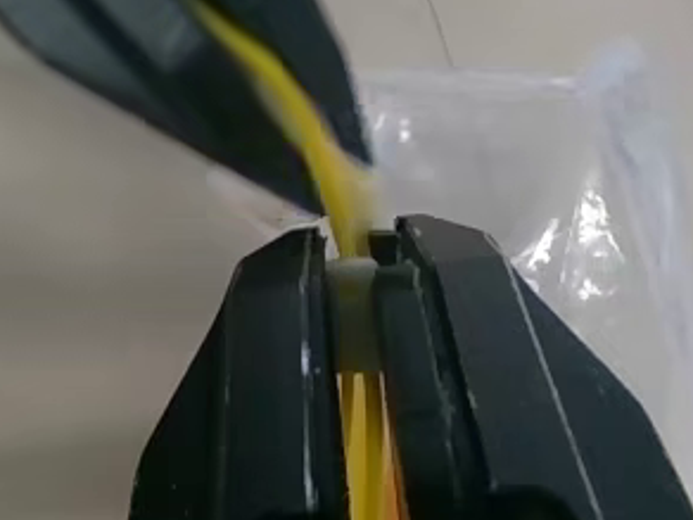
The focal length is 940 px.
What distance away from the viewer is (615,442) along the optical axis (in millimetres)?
66

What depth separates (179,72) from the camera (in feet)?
0.344

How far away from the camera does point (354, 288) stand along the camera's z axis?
8.4cm

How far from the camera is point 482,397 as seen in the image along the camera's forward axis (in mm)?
68

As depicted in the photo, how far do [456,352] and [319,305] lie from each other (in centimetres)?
1.3

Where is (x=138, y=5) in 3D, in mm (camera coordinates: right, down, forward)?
(-24, -29, 103)

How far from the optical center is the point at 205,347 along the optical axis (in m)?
0.075

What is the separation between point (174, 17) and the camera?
104mm

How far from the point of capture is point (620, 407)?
6.9cm

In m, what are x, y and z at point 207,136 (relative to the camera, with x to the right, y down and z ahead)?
(-0.017, -0.015, 0.110)

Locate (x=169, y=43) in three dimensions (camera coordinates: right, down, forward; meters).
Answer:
(-0.020, -0.025, 0.104)

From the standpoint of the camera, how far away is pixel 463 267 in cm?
7.9

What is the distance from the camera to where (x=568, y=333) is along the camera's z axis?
2.89 inches
